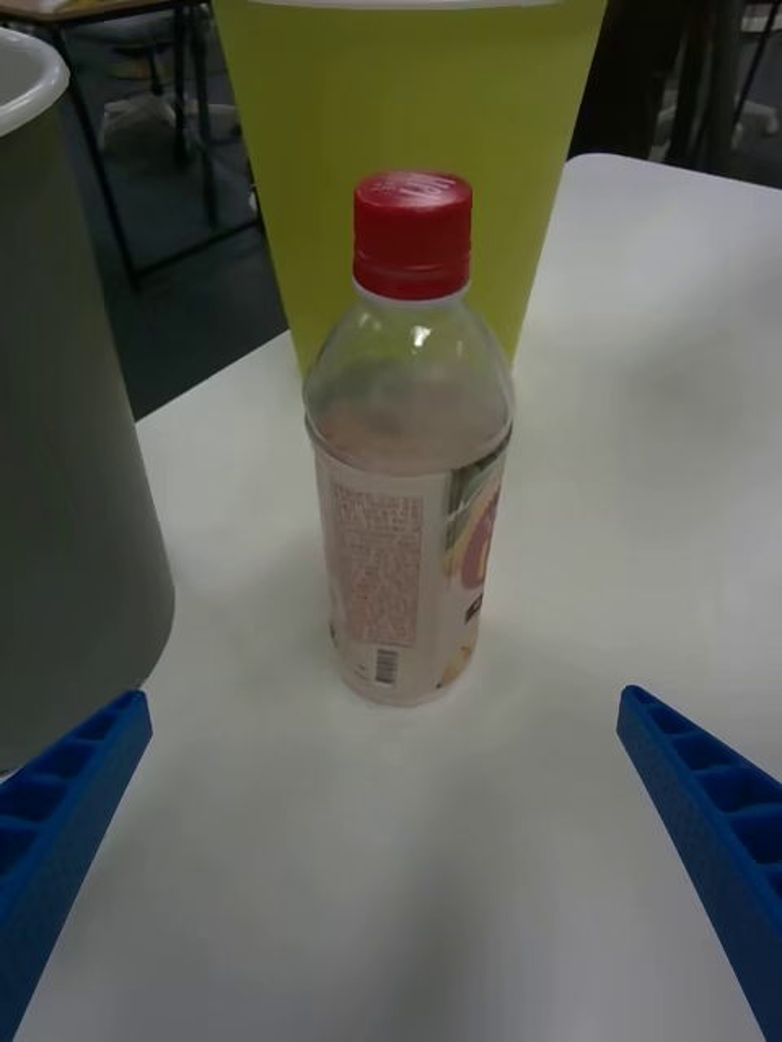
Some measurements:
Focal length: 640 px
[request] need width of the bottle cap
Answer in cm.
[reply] 2.9cm.
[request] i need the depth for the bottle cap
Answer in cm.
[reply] 15.4cm.
